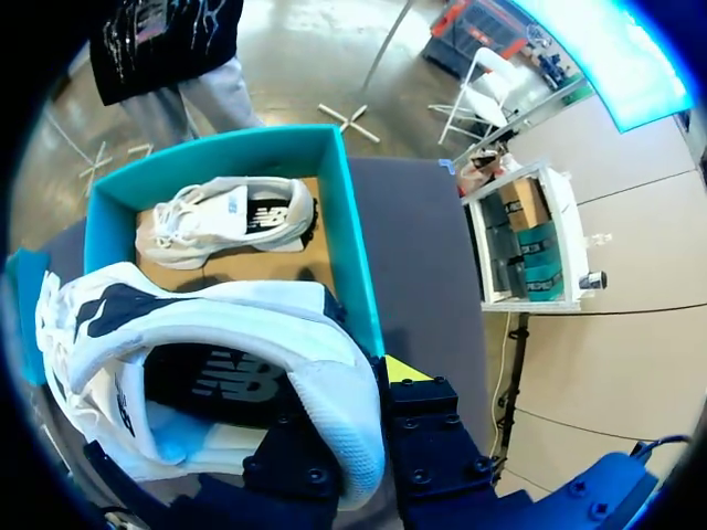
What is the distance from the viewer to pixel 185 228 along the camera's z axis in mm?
221

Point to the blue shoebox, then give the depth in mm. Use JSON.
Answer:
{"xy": [351, 236], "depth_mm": 256}

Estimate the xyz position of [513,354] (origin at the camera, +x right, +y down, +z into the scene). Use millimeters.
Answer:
(1200, 695, 1582)

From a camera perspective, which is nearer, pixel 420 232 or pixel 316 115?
pixel 420 232

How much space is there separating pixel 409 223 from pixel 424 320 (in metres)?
0.19

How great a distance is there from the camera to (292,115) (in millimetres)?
1148

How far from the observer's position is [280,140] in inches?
9.62

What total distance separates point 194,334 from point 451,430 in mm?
98

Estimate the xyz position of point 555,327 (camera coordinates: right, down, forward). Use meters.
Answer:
(1.362, 0.409, 1.267)

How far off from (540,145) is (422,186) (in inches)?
68.65

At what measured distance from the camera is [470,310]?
473mm

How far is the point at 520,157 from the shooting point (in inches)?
60.27

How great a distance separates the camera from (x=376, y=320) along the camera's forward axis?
9.69 inches

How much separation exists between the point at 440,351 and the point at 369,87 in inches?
72.02

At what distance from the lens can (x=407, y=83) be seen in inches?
59.80

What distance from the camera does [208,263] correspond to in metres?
0.30

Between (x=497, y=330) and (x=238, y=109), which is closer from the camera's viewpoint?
(x=238, y=109)

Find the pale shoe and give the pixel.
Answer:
(211, 353)

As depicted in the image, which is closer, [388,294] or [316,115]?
[388,294]
